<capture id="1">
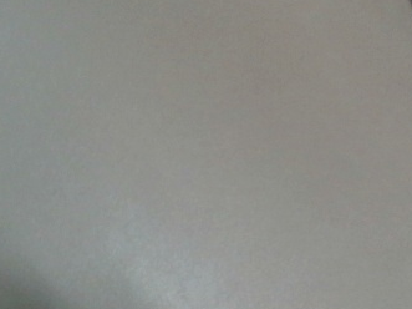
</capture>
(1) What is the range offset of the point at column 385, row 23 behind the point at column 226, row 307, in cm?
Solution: 8.9 cm.
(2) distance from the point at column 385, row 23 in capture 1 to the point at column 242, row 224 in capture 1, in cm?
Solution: 19.7 cm.
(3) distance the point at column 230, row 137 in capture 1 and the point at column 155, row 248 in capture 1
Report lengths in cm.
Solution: 8.5 cm.
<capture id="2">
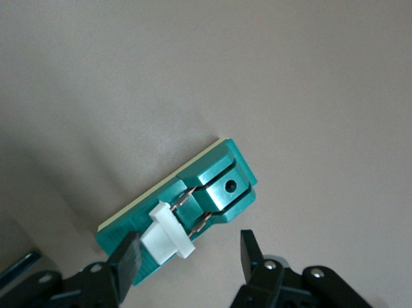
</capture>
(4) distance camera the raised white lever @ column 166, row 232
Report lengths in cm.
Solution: 15.4 cm.
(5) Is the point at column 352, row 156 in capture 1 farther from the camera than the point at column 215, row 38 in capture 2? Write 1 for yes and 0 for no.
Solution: 1
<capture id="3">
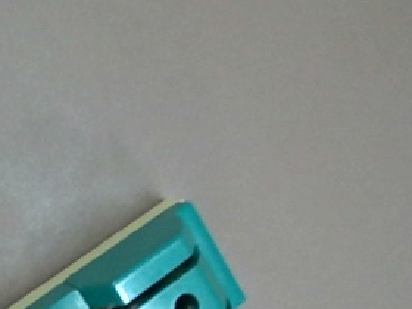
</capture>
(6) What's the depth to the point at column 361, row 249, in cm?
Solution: 26.3 cm.
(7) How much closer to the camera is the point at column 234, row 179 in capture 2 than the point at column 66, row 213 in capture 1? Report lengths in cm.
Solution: 10.6 cm.
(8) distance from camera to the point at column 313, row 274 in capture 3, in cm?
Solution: 25.0 cm.
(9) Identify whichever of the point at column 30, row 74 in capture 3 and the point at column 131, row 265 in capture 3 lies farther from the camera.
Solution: The point at column 30, row 74 in capture 3.
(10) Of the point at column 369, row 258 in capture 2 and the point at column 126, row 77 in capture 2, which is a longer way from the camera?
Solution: The point at column 369, row 258 in capture 2.
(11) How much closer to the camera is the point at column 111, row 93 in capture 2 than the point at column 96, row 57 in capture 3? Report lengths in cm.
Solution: 2.9 cm.
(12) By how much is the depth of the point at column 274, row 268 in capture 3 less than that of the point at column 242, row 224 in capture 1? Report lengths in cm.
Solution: 5.5 cm.
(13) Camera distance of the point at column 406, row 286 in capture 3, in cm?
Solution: 27.3 cm.
